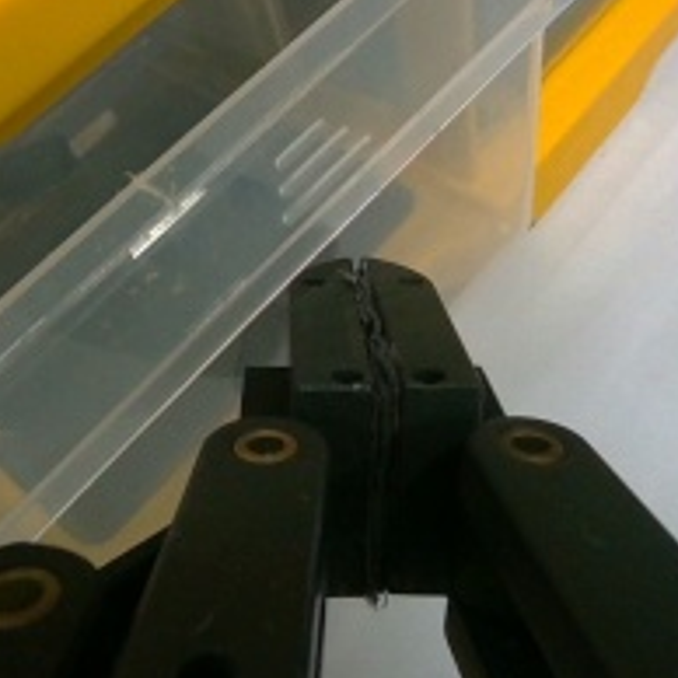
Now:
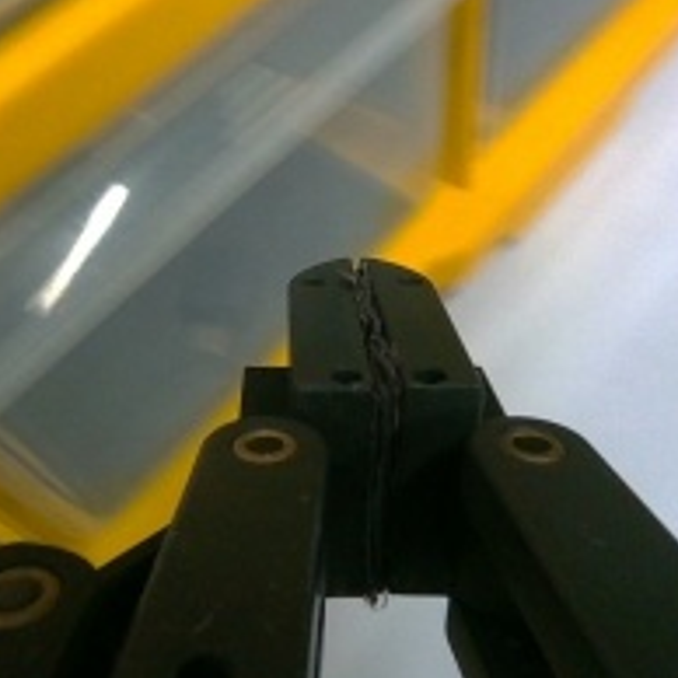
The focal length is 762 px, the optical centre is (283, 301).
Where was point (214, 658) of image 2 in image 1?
on the gripper
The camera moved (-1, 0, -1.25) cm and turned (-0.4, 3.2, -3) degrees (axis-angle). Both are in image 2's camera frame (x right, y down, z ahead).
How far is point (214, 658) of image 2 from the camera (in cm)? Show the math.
Match in image 1: it moves with the camera, so can't triangulate
Depth by eye ≈ 4.9 cm
